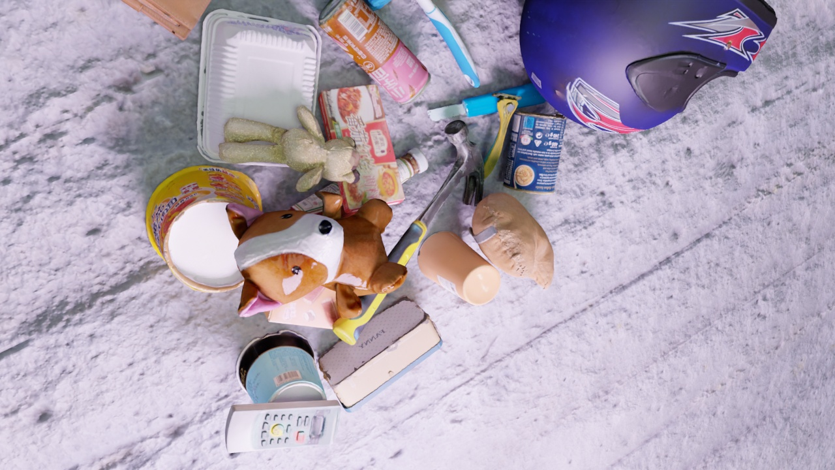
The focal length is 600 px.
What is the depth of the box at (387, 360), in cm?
84.8
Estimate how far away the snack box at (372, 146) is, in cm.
74.6
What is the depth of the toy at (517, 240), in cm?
87.6
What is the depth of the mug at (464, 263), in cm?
84.4
